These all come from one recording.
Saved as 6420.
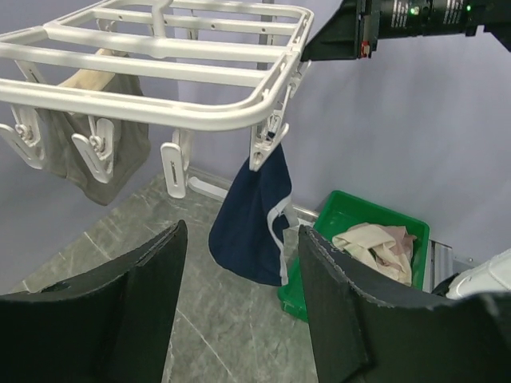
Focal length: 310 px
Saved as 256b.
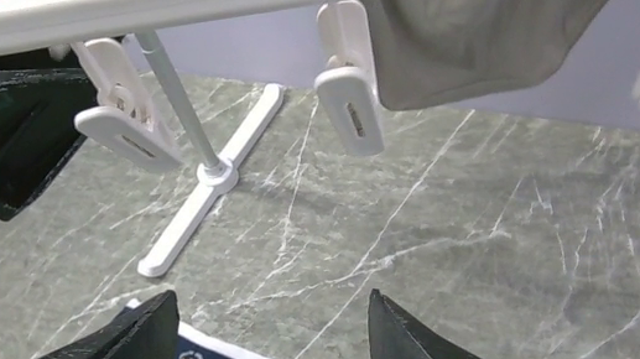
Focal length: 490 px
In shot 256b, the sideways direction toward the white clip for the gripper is left.
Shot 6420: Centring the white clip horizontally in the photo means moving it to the right.
